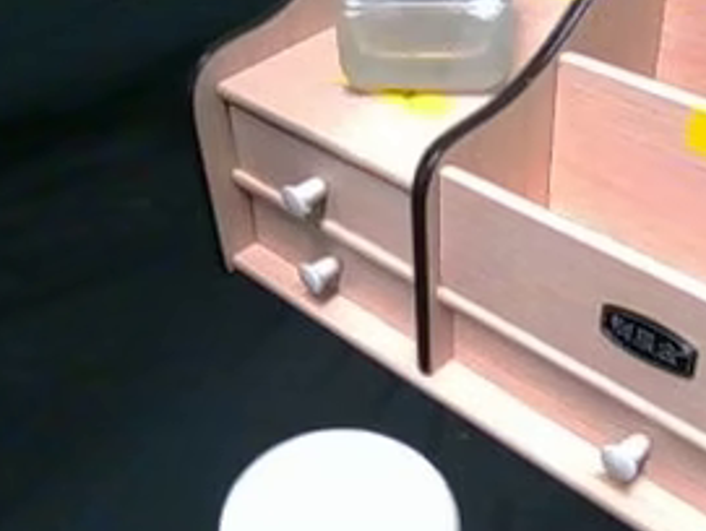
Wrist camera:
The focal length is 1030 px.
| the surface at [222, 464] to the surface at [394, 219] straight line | 10.1 cm |
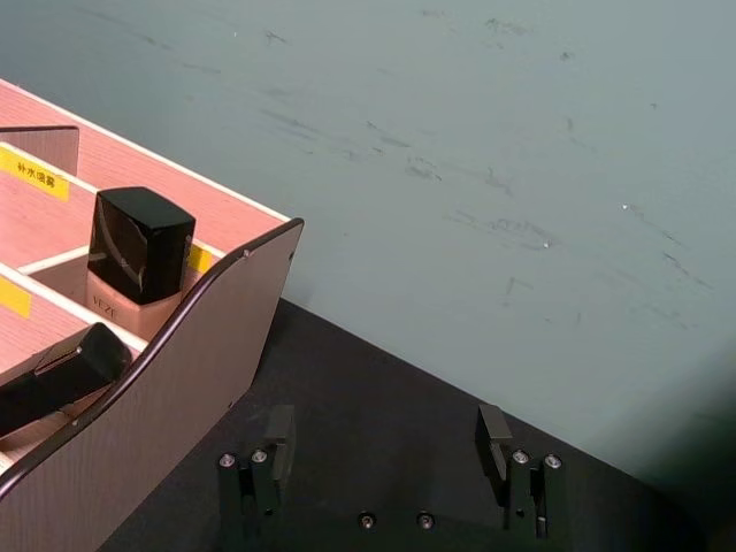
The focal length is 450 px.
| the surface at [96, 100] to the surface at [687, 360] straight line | 59.9 cm |
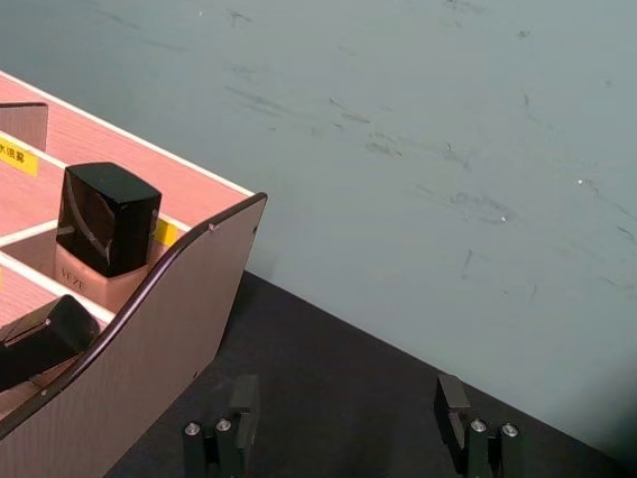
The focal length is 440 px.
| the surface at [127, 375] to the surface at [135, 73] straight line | 33.7 cm |
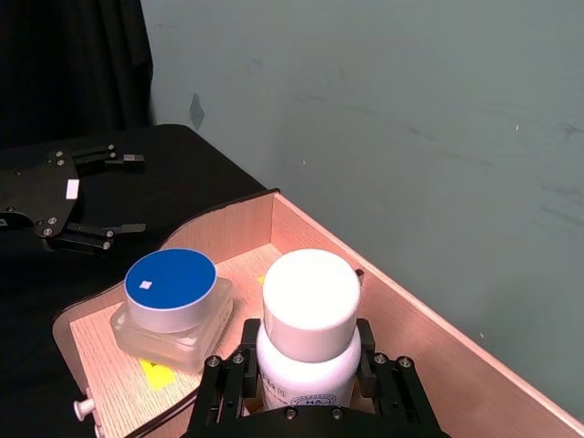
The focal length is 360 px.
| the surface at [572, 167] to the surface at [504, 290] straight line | 12.2 cm |
